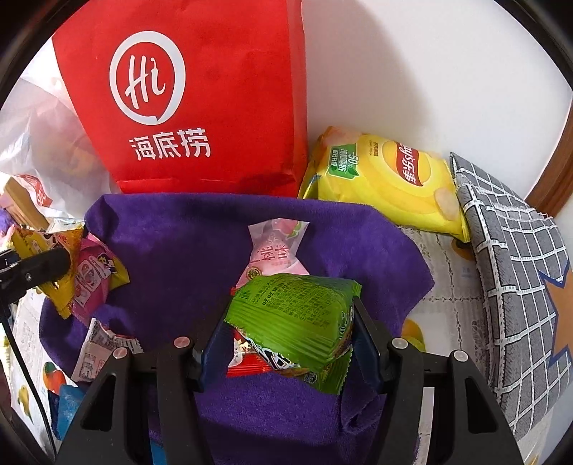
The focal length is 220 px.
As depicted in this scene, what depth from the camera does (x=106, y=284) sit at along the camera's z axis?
0.15m

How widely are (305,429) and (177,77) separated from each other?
0.829ft

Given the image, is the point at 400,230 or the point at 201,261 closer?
the point at 400,230

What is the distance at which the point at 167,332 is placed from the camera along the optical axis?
152 mm

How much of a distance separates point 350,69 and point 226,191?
0.626 ft

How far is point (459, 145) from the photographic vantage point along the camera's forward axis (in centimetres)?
21.8

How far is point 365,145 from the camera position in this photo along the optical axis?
0.666 ft

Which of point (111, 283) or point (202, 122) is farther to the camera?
point (111, 283)

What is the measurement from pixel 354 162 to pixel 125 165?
239mm

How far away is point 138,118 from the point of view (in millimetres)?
131

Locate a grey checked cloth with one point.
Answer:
(516, 272)

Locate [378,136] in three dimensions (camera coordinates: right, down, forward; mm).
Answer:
(99, -122, 217)

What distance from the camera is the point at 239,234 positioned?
7.89 inches

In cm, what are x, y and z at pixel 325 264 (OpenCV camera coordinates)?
(2.8, 1.7, 17.9)

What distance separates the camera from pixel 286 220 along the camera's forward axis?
7.06 inches

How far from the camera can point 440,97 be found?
0.18m

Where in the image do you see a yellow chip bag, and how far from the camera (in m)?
(387, 182), 0.187 m

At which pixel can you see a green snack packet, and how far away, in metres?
(294, 322), 0.077 metres

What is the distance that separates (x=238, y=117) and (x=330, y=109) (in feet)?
0.49

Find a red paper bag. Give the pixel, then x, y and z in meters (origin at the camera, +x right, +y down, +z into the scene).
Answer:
[201, 100], at (-0.062, -0.098, 0.118)

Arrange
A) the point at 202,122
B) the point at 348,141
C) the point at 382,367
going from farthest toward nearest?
the point at 348,141, the point at 202,122, the point at 382,367
